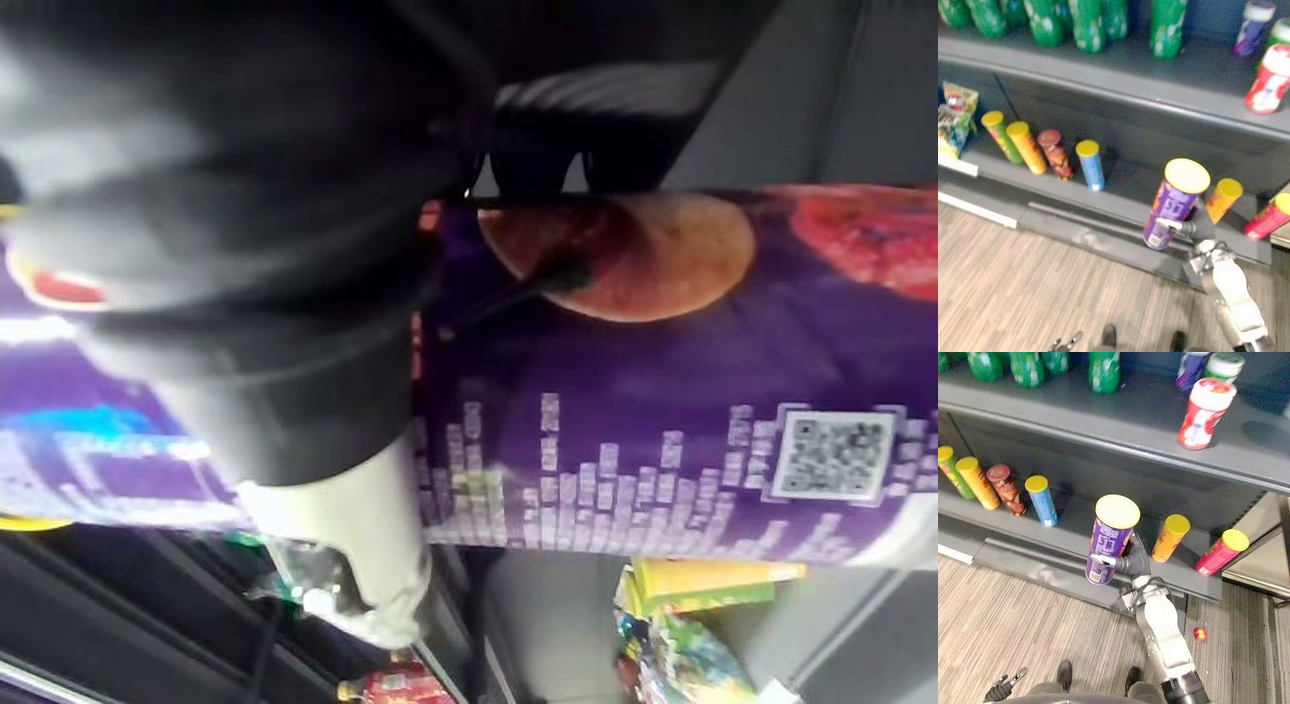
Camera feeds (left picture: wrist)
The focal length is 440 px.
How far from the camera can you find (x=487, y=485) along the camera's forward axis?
0.271 ft

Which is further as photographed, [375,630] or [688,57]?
[375,630]

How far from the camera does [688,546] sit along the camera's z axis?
87 mm

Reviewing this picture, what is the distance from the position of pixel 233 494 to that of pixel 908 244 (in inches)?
5.04

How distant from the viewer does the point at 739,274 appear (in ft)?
0.248

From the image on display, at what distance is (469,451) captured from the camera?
0.263ft

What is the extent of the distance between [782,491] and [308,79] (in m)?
0.091

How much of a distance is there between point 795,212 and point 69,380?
13.5 cm

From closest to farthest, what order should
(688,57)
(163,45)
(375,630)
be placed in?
1. (163,45)
2. (688,57)
3. (375,630)

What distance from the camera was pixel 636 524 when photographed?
3.27 inches

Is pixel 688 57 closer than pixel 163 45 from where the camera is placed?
No

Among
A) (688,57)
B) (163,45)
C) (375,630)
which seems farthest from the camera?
(375,630)

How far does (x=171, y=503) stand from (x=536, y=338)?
0.077 m

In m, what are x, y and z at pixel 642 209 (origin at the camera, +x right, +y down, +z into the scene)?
(0.034, -0.030, 0.082)

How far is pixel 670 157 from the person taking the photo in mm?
86

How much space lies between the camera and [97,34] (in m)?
0.035

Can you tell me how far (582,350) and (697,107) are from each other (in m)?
0.042

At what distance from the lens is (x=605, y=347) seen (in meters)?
0.075

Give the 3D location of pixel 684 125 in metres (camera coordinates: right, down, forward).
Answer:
(0.038, -0.041, 0.075)

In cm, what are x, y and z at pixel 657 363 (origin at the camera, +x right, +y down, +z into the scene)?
(3.3, -0.1, 7.4)

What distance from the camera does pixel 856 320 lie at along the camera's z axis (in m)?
0.071

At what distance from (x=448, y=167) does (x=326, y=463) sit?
0.043 m

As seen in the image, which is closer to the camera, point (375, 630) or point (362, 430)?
point (362, 430)
